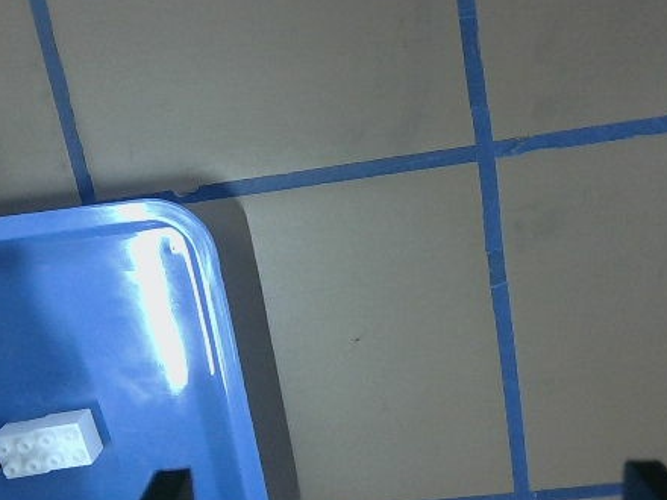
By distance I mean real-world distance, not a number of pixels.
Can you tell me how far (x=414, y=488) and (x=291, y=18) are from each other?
0.316 metres

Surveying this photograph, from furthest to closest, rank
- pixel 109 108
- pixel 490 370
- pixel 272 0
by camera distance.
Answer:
1. pixel 490 370
2. pixel 109 108
3. pixel 272 0

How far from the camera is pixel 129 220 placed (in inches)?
16.17

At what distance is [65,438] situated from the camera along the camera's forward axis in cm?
47.4

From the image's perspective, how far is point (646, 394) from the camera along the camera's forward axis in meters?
0.447

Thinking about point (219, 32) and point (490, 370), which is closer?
point (219, 32)

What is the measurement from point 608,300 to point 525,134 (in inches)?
4.60

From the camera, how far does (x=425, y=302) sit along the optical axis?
0.442 meters

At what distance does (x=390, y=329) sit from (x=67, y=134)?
233mm

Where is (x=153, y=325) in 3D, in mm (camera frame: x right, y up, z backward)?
(-117, -49, -464)

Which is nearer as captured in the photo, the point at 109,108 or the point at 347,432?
the point at 109,108

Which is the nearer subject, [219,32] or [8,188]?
[219,32]

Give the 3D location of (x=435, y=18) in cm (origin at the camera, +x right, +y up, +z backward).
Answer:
(5.7, 13.0, -39.0)

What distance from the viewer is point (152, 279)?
0.455m

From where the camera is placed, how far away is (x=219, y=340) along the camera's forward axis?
431 mm

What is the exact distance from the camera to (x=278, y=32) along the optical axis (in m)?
0.401

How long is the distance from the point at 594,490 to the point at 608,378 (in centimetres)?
8.3

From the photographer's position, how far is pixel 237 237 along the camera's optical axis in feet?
1.447

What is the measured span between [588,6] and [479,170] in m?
0.107

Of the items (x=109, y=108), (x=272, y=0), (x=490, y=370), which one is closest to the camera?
(x=272, y=0)

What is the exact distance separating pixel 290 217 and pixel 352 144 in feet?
0.195

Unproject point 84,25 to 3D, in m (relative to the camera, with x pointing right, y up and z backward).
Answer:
(-0.145, 0.131, -0.411)

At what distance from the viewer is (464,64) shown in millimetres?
396
